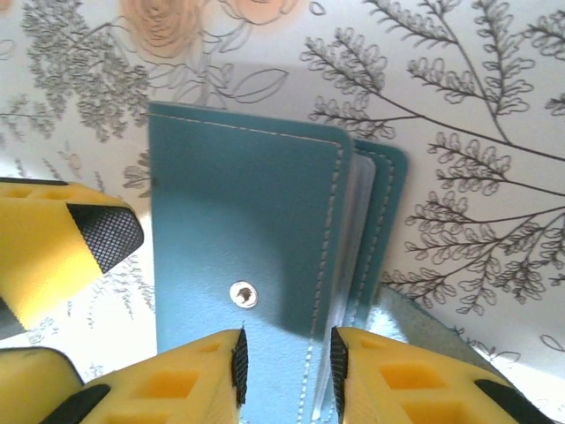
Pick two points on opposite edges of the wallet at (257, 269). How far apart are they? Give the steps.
True span ≈ 7.3 cm
Edges: (154, 255), (376, 286)
Apparent span = √((376 − 154)² + (286 − 255)²) = 224 px
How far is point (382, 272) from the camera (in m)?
0.103
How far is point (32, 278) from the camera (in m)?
0.120
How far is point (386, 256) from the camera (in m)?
0.101
